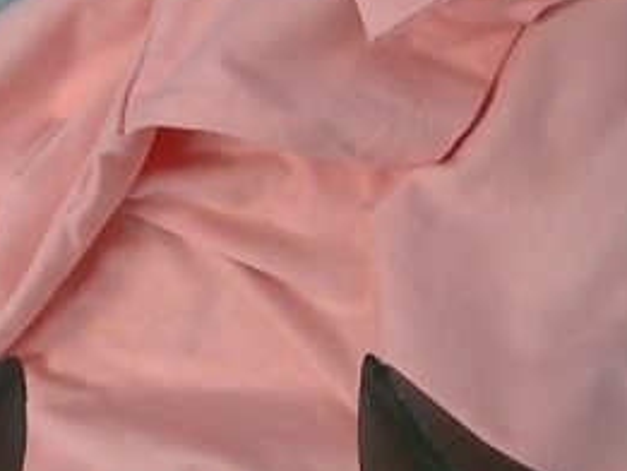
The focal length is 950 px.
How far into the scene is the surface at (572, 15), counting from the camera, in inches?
10.6in
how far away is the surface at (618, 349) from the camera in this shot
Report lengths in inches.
10.5in
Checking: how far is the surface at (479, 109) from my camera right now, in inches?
10.7in
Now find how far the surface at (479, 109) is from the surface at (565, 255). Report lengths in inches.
1.9in
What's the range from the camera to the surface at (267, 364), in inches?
12.1in
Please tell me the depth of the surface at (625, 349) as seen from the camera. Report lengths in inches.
10.5in
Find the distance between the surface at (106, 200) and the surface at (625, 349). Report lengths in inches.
6.2in
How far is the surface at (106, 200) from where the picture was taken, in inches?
11.4in
